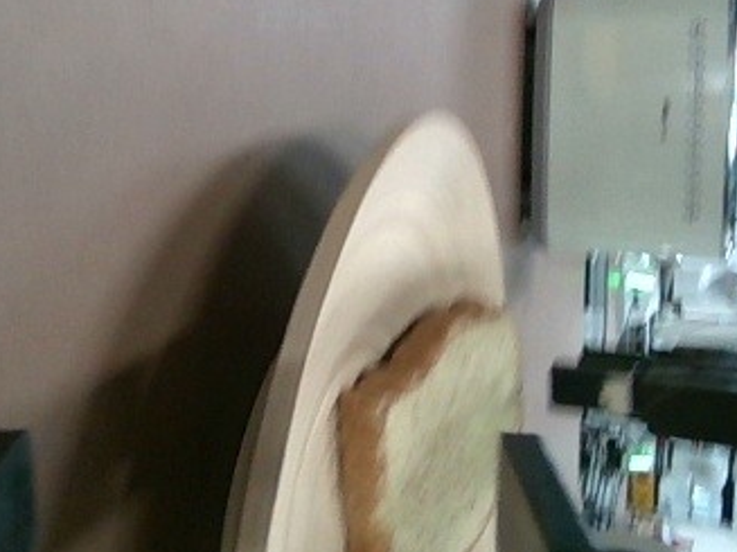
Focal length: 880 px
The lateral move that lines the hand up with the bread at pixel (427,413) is 4.9 cm to the right.
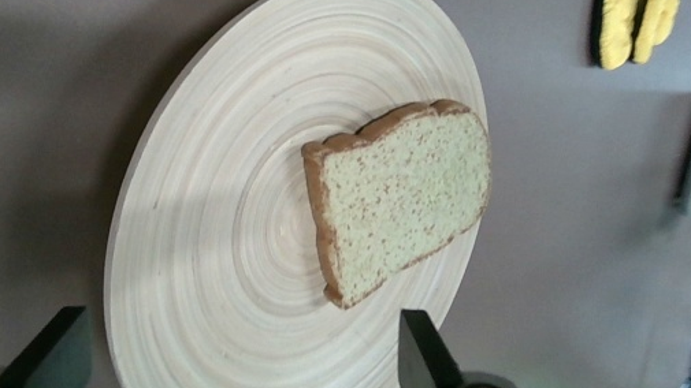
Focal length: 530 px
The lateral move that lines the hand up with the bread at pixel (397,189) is 8.9 cm to the right.
